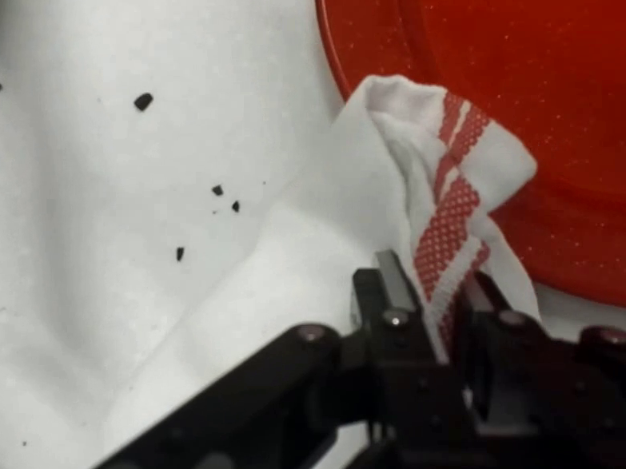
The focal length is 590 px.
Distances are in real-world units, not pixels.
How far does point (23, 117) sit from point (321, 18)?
12.3cm

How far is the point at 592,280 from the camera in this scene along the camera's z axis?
20.9 cm

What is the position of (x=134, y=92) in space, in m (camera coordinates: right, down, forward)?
(-0.071, -0.057, 0.233)

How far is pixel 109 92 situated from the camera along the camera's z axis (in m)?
0.232

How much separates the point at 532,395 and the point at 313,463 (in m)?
0.045

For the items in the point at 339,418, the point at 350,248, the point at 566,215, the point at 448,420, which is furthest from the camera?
the point at 566,215

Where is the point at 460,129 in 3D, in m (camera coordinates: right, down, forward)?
(0.044, -0.031, 0.175)

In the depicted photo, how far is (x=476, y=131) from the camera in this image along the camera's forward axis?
0.174 meters

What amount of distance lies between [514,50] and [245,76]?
0.360 ft

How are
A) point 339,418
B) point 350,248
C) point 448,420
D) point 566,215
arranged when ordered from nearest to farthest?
1. point 448,420
2. point 339,418
3. point 350,248
4. point 566,215

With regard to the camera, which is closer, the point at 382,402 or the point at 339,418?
the point at 382,402

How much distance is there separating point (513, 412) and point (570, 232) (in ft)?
0.395

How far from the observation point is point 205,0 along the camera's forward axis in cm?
23.9

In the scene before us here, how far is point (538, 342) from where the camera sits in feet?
0.401

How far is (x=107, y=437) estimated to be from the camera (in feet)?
0.682

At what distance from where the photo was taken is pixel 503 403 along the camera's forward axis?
121 mm

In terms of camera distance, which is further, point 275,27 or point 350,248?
point 275,27

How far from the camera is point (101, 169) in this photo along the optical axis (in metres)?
0.228

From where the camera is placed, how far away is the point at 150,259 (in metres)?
0.224

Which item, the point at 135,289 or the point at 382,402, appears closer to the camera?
the point at 382,402

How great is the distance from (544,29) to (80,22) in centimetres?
18.9

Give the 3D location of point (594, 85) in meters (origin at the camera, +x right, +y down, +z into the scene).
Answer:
(0.114, -0.061, 0.238)

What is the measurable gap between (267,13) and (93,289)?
0.130m
